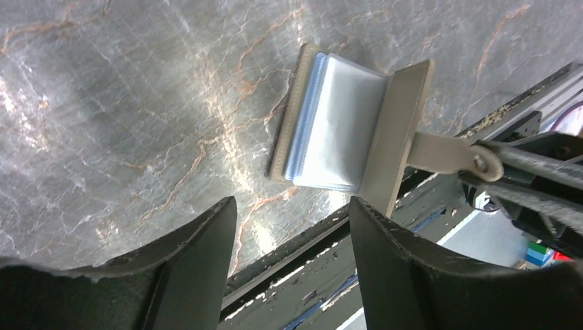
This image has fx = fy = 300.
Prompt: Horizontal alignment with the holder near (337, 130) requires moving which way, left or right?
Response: right

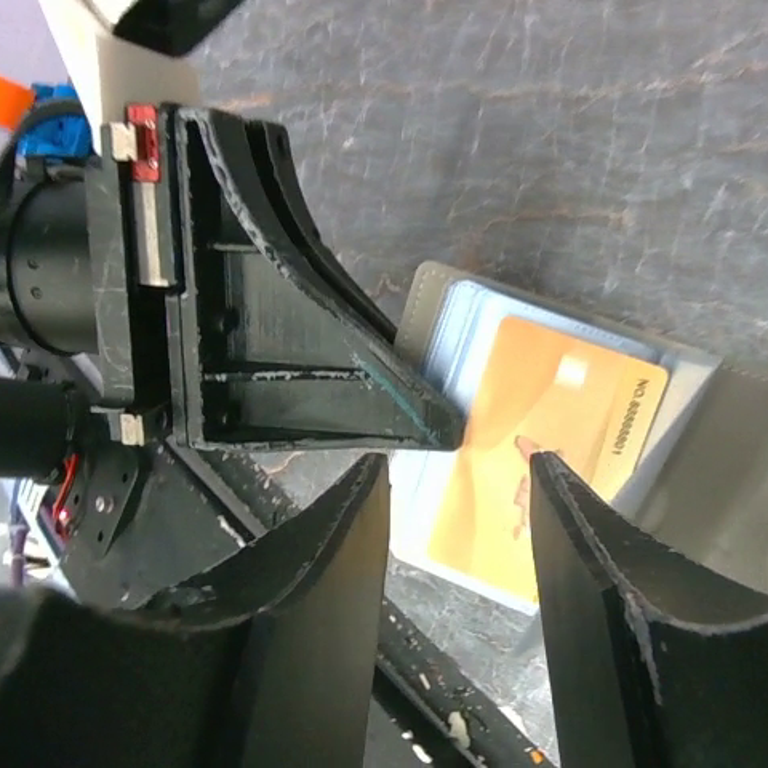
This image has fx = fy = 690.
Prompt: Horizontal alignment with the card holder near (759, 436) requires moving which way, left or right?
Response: right

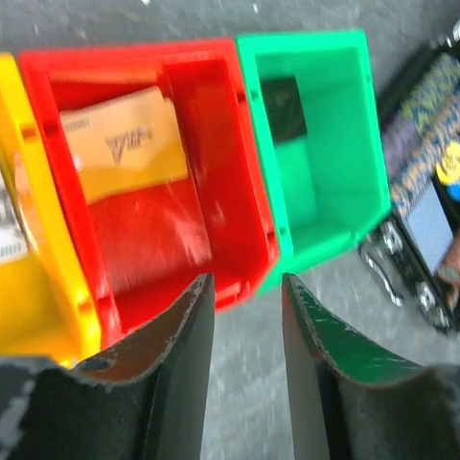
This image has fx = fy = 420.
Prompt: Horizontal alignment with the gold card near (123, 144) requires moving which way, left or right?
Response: left

